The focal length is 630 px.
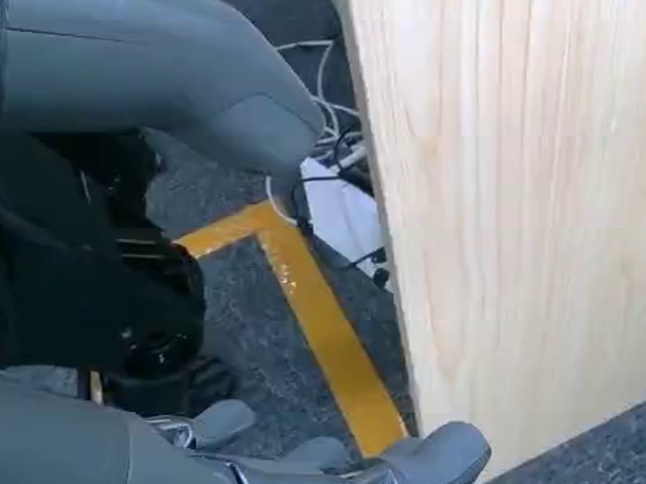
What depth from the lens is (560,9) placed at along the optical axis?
29.2 cm

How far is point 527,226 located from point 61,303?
27.7cm

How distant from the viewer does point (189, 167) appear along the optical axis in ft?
3.54

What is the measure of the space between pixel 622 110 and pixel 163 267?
0.29 m

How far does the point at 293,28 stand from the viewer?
4.426 feet

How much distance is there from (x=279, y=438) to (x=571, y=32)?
576mm

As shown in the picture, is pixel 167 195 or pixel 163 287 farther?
pixel 167 195

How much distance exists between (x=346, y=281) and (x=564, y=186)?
523 millimetres

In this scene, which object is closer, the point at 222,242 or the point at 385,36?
the point at 385,36

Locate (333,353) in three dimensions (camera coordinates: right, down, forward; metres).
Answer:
(0.014, 0.146, 0.805)

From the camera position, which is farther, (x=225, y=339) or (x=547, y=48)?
(x=225, y=339)

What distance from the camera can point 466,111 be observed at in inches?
12.23

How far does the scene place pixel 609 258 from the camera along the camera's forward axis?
453mm

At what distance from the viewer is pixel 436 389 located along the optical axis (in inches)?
19.01

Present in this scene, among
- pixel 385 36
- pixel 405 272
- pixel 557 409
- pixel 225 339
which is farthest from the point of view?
pixel 225 339

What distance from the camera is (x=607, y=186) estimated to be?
395 mm

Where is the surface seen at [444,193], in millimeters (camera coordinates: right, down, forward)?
(66, -26, 342)

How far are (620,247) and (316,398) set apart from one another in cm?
43.3

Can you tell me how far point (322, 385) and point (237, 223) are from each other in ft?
1.04

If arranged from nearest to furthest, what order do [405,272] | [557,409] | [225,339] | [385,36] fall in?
1. [385,36]
2. [405,272]
3. [557,409]
4. [225,339]

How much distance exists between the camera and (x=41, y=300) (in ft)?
1.06

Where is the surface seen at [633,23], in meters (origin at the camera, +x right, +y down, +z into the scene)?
(0.154, -0.108, 0.314)

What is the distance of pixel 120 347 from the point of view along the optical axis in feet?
1.25
